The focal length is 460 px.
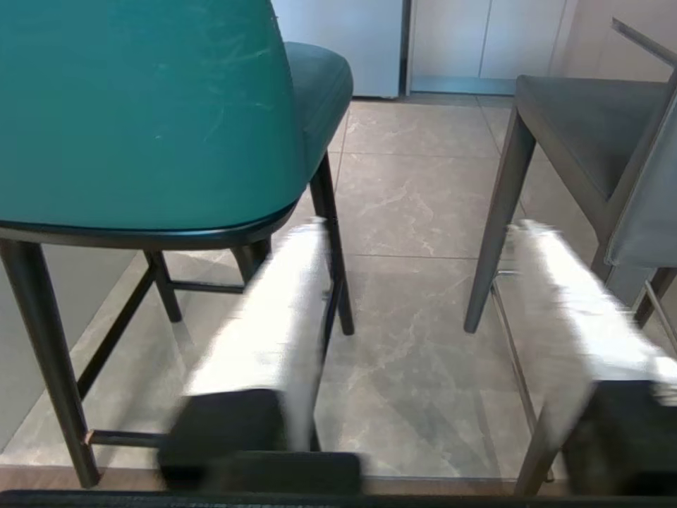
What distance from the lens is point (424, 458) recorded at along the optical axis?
31.47 inches

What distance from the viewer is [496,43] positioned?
1.97 m

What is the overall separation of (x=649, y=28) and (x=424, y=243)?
968mm

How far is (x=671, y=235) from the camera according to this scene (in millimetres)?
369

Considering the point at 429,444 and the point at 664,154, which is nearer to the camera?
the point at 664,154

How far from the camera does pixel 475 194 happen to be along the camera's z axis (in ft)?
4.85

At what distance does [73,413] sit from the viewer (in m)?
0.68

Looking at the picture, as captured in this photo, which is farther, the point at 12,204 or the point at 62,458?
the point at 62,458

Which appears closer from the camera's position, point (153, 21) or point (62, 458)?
point (153, 21)

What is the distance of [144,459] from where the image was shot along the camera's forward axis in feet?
2.73

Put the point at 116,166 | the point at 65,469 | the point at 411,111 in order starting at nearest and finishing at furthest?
the point at 116,166 < the point at 65,469 < the point at 411,111

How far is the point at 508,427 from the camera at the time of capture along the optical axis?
2.731 ft

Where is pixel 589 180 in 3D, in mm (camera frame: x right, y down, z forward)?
(257, -76, 446)

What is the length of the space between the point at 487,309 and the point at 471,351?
14.8 cm

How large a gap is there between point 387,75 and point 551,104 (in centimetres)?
154.2

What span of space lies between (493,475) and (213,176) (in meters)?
0.70

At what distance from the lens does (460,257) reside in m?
1.23

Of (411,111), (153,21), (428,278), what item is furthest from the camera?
(411,111)

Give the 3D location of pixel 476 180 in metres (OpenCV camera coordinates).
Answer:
(0.479, -0.255, 1.550)

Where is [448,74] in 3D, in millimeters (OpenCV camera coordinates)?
(513, -830, 2083)

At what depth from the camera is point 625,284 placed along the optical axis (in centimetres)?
41.4

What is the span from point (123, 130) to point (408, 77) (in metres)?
1.95

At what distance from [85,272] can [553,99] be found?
99.5 cm
